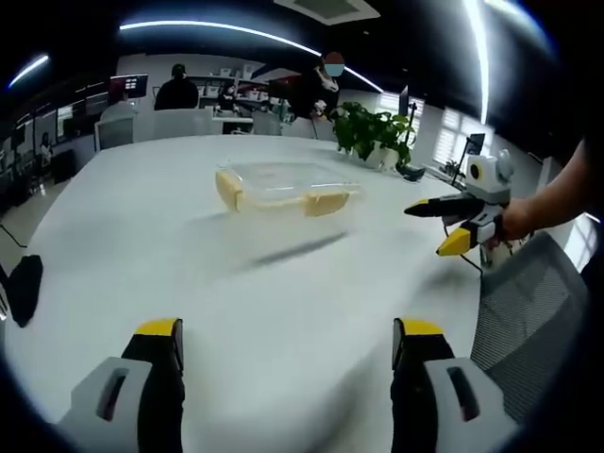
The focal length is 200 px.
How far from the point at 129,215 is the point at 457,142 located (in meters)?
6.388

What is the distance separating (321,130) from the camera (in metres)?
1.539

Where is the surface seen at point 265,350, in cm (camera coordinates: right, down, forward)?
(-2.3, 8.7, 12.1)

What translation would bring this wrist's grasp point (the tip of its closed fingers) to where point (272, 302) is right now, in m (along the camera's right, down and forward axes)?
(-0.019, 0.013, 0.036)

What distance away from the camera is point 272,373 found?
107mm

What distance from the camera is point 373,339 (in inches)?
5.53

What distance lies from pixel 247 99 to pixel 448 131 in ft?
18.685

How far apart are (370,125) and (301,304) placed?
2.462 ft

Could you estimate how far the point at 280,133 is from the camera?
8.203ft

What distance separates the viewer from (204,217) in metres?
0.250

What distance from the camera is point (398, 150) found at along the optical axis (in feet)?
2.376

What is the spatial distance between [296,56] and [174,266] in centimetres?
589.5

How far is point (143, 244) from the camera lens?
0.178m

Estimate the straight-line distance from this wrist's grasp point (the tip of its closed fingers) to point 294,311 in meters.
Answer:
0.038

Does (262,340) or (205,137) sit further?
(205,137)

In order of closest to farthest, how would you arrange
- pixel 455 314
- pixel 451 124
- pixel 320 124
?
pixel 455 314, pixel 320 124, pixel 451 124

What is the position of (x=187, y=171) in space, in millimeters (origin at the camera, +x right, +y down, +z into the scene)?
(-250, -128, 390)

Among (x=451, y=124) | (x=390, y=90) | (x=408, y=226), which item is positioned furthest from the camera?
(x=390, y=90)

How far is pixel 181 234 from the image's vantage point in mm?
210

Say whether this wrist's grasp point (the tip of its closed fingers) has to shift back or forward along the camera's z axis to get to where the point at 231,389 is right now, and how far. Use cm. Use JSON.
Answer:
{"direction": "back", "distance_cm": 3.4}

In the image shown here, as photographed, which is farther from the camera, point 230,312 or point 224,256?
point 224,256

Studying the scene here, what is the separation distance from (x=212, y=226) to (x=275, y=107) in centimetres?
498.3

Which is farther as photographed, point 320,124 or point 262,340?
point 320,124

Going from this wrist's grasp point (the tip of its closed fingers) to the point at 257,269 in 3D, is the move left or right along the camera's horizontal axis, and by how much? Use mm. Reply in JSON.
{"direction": "left", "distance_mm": 38}

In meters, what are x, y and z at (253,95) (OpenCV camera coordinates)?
(-1.237, -3.637, 4.549)

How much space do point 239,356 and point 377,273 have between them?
173 millimetres

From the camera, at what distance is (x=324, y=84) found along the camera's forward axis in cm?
143.1
